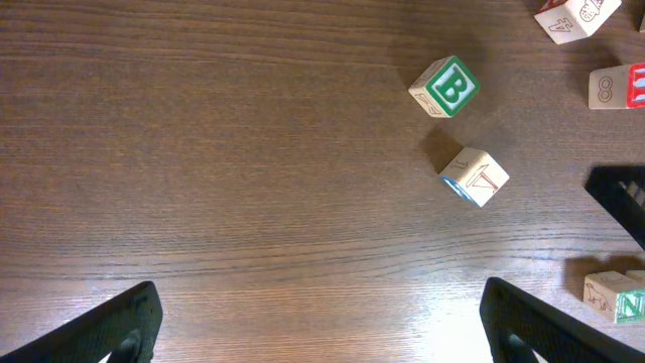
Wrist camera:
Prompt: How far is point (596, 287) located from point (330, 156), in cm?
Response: 26.6 centimeters

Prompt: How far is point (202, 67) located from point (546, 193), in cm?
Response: 29.7 centimeters

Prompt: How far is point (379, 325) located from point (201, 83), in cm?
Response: 24.7 centimeters

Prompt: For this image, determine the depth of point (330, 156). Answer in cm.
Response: 25.3 centimeters

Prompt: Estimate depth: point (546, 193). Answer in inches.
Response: 11.0 inches

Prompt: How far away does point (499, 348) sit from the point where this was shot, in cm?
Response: 8.5 centimeters

